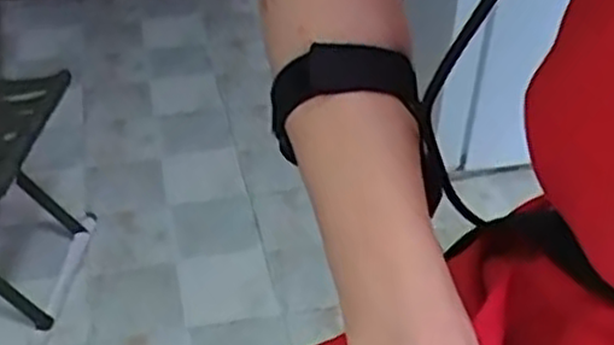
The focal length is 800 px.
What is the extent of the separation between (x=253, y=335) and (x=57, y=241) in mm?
351

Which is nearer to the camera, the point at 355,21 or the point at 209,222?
the point at 355,21

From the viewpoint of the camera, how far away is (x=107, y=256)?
4.096ft

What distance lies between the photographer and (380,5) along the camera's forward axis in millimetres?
365

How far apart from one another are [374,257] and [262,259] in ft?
3.276

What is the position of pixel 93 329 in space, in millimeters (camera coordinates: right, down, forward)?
(-311, 229, 1142)

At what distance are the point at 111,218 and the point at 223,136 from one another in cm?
29.2

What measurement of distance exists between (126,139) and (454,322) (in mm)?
1163

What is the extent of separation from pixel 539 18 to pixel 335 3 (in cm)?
26.2

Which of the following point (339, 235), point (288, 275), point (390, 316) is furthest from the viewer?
point (288, 275)

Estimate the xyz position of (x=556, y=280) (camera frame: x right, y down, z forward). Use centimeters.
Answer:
(12.3, 5.4, 39.8)

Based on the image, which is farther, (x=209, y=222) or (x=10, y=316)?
(x=209, y=222)

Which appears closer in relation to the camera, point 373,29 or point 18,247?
point 373,29

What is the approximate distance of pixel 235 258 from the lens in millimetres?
1306

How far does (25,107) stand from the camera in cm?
102.6

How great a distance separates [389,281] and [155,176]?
1102 millimetres

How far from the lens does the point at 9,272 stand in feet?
3.810

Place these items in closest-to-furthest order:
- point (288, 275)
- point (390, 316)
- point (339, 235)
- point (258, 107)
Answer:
point (390, 316), point (339, 235), point (288, 275), point (258, 107)

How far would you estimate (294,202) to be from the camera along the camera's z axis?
4.579 ft

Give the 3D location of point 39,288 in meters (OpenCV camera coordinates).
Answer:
(-0.395, 0.172, 1.156)

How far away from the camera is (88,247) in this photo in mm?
1242

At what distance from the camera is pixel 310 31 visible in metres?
0.362

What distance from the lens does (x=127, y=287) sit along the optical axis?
1.215 metres
